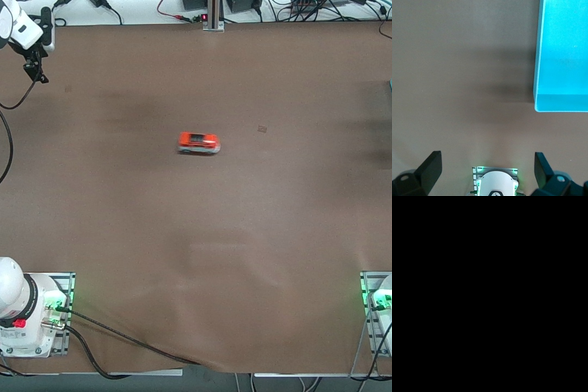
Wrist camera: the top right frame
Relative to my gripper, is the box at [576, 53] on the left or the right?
right

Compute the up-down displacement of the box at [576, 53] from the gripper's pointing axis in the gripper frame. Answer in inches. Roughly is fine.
up 6 inches

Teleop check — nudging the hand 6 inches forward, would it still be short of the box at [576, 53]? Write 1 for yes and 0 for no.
1

